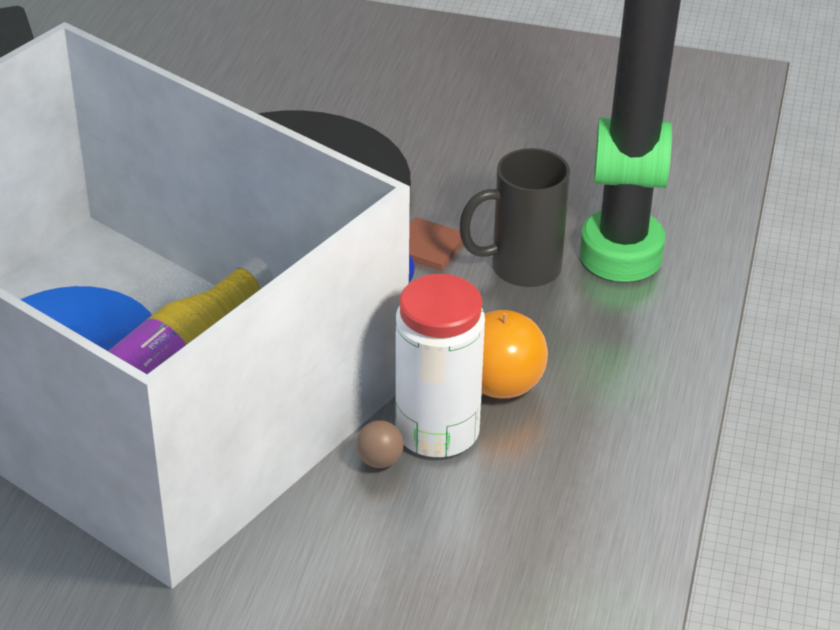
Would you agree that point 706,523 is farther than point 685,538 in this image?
Yes

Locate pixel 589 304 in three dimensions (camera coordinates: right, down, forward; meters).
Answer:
(0.159, -0.010, 1.659)

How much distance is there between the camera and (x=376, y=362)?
150.7cm

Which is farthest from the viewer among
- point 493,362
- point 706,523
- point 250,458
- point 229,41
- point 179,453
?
point 706,523

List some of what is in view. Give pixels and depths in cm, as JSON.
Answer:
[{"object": "ball", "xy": [379, 444], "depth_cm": 146.7}, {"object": "mug", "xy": [524, 217], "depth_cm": 162.3}]

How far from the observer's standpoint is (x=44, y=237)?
1.70 meters

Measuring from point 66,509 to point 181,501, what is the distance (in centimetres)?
13.9

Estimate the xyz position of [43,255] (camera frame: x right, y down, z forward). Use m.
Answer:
(-0.362, -0.058, 1.700)

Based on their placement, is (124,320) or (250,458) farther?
(124,320)

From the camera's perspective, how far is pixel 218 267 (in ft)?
5.41

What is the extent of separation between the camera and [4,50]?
77.04 inches

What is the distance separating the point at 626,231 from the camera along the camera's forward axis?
1660mm

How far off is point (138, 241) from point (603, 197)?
45.0cm

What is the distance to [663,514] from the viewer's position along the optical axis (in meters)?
1.46

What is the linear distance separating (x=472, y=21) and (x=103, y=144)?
0.55 metres

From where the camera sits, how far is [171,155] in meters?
1.60

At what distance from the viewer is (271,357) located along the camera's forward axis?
1.37m

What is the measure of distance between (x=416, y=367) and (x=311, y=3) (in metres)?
0.76
